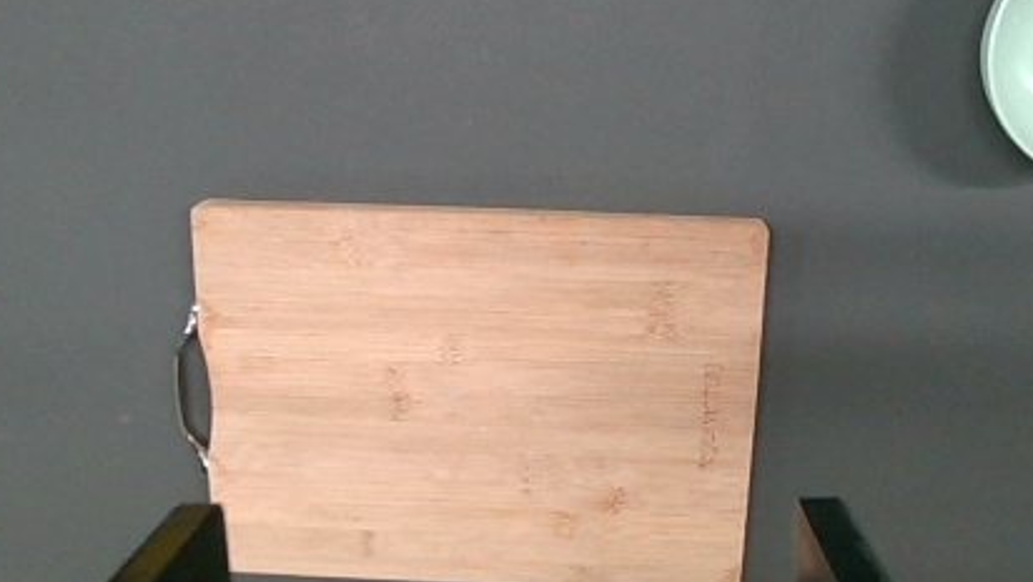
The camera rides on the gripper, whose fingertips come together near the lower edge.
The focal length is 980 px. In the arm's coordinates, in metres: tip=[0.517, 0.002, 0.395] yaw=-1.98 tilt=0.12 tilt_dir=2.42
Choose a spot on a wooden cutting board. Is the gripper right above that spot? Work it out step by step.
Wooden cutting board: pixel (465, 397)
Going straight down, the gripper lands at: (584, 165)
Error right in the picture ≈ -0.073 m
Error up in the picture ≈ -0.138 m
Picture right, in the arm's axes = (cos(yaw), sin(yaw)) = (cos(-1.98), sin(-1.98)) = (-0.398, -0.917)
Picture up, in the arm's axes = (-sin(yaw), cos(yaw)) = (0.917, -0.398)
Move = error right * picture right + error up * picture up = -0.073 * (-0.398, -0.917) + (-0.138) * (0.917, -0.398) = (-0.097, 0.122) m
Target = tip + move = (0.517, 0.002) + (-0.097, 0.122) = (0.420, 0.124) m
Distance to move = sqrt((-0.097)^2 + 0.122^2) = 0.156 m
Lined up (within 0.02 m)? 0.156 >= 0.02, so no
